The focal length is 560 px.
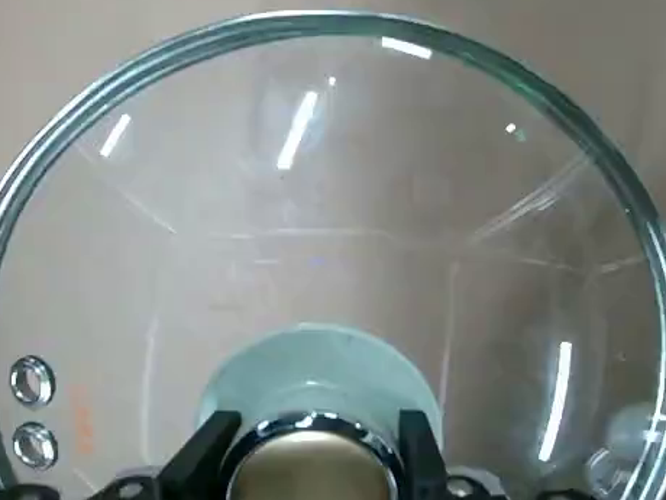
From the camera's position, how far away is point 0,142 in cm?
39.7

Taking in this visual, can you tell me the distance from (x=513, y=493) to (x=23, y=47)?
39.5 cm

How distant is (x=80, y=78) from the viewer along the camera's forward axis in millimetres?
383

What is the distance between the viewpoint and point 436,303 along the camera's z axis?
396 millimetres

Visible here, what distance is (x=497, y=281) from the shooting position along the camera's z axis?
369 mm

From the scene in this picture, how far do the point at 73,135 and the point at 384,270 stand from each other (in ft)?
0.81

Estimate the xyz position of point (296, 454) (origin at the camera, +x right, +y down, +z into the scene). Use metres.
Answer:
(-0.008, 0.046, 0.127)

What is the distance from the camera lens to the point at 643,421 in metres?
0.18

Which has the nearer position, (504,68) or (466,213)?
(504,68)

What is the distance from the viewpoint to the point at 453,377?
40.8cm

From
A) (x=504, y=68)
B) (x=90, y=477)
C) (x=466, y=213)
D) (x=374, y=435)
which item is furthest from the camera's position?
(x=466, y=213)

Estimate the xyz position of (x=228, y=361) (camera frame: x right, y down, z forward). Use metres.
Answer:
(-0.029, 0.031, 0.156)

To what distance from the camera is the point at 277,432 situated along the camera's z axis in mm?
128

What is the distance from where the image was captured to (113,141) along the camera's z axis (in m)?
0.22

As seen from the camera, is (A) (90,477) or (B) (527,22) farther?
(B) (527,22)

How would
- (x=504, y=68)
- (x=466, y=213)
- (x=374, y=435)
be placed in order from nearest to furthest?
1. (x=374, y=435)
2. (x=504, y=68)
3. (x=466, y=213)

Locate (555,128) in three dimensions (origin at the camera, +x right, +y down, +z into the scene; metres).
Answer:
(0.073, -0.040, 0.181)

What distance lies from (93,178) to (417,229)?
206 millimetres

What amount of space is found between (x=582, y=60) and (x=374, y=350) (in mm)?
303

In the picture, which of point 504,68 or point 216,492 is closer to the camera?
point 216,492

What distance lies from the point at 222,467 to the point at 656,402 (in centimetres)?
14.0

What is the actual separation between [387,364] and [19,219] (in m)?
0.13

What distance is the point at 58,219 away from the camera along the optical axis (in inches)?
8.60
